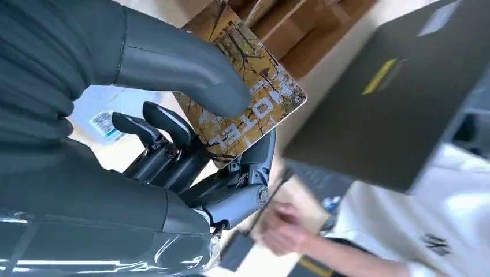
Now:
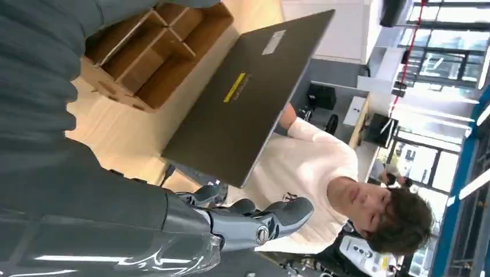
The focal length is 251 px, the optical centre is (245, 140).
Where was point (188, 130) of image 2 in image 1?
[315, 128]
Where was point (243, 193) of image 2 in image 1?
[361, 222]
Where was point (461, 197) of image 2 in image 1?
out of view
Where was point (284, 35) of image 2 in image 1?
[458, 4]
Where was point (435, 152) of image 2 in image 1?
out of view
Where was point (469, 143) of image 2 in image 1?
out of view
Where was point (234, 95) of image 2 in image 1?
[379, 86]
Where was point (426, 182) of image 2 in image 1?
out of view
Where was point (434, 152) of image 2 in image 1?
out of view
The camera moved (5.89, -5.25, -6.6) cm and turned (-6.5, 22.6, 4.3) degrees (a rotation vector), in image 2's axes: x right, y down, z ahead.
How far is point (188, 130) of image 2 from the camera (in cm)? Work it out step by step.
Match in image 1: (315, 128)
Lens distortion: small
With the camera's turn undone = (315, 128) rotated by (6.5, -22.6, -4.3) degrees = (212, 98)
Parallax in y = 98 − 130 = -32 px
Pixels from centre = 98 − 140 = -42 px
Depth = (focal length × move down − pixels from centre × move ahead) ÷ parallax = (251 × (-5.25) − (-42) × (-6.6)) ÷ (-32) = (-1317.75 − 277.2) ÷ (-32) = -1594.95 ÷ (-32) = 49.8 cm
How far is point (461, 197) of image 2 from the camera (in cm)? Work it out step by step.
Match in image 1: out of view, so can't triangulate
Estimated depth ≈ 482.1 cm
